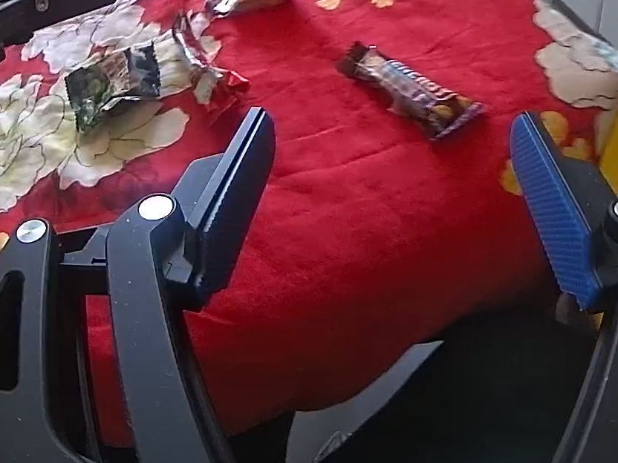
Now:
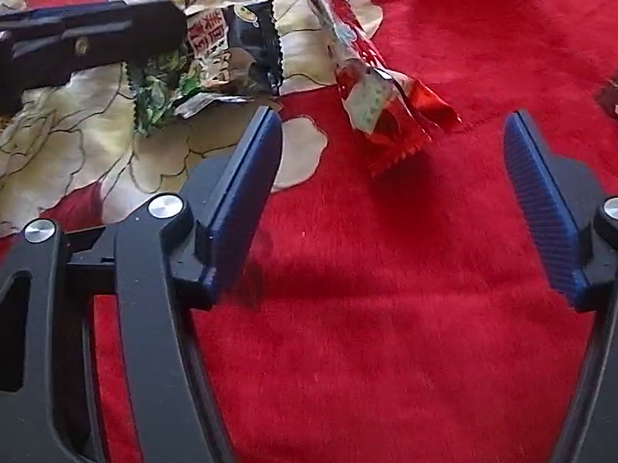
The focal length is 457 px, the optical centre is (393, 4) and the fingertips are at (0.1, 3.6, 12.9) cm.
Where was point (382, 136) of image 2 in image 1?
[213, 104]
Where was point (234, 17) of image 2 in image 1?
[131, 54]
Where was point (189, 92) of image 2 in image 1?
[108, 100]
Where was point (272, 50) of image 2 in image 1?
[154, 71]
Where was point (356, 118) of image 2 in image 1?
[200, 97]
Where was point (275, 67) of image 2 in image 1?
[156, 80]
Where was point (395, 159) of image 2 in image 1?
[219, 113]
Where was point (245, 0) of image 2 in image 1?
[139, 50]
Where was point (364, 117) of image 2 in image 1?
[204, 96]
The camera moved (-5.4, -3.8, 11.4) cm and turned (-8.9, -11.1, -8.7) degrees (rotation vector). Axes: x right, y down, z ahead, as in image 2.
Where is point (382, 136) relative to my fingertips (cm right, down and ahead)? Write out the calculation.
Match in image 1: (213, 104)
Lens distortion: large, but it has little effect on this depth
Corrected for the turn = (213, 104) rotated by (8.9, 11.1, 8.7) degrees = (304, 8)
Shift in y = 8 - 136 = -128 px
Pixels from centre = 8 - 4 = 4 px
Depth = (focal length * move down - pixels from centre * move ahead) / shift = (457 * (-3.8) - 4 * 11.4) / (-128) = (-1736.6 - 45.6) / (-128) = -1782.2 / (-128) = 13.9 cm
Right of the camera ≈ -0.3 cm
Down from the camera ≈ 4.2 cm
From the fingertips = (right, down, depth) - fingertips = (-0.3, 4.2, 13.9) - (0.1, 3.6, 12.9) = (-0.4, 0.6, 1.0) cm
Would closing now pinch that exact spot? maybe
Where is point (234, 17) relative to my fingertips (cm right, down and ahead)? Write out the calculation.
Match in image 1: (131, 54)
Lens distortion: large, but it has little effect on this depth
Corrected for the turn = (131, 54) rotated by (8.9, 11.1, 8.7) degrees = (239, -49)
Shift in y = -49 - 17 = -66 px
Pixels from centre = -49 - 4 = -53 px
Depth = (focal length * move down - pixels from centre * move ahead) / shift = (457 * (-3.8) - (-53) * 11.4) / (-66) = (-1736.6 - (-604.2)) / (-66) = -1132.4 / (-66) = 17.2 cm
Right of the camera ≈ -6.3 cm
Down from the camera ≈ 0.5 cm
From the fingertips = (right, down, depth) - fingertips = (-6.3, 0.5, 17.2) - (0.1, 3.6, 12.9) = (-6.4, -3.1, 4.3) cm
Would closing now pinch that exact spot? no
